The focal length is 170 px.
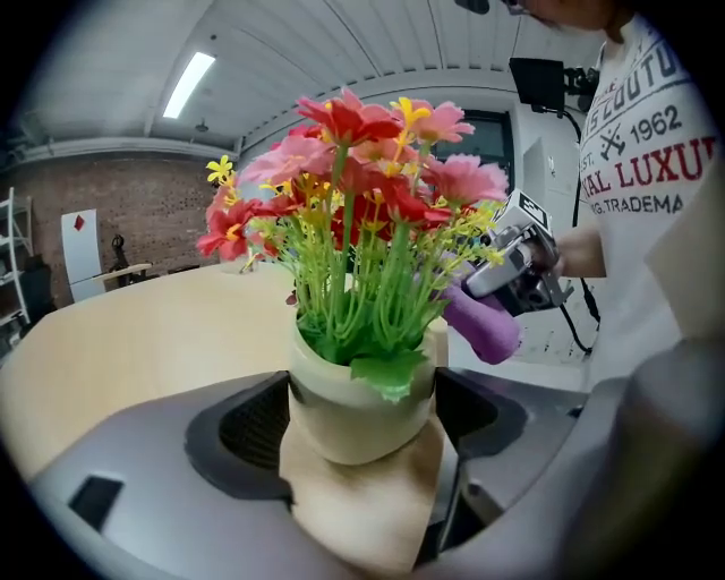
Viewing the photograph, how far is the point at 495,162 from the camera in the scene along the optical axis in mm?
1430

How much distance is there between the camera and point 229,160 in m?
2.50

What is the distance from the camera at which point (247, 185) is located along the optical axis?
2735 mm
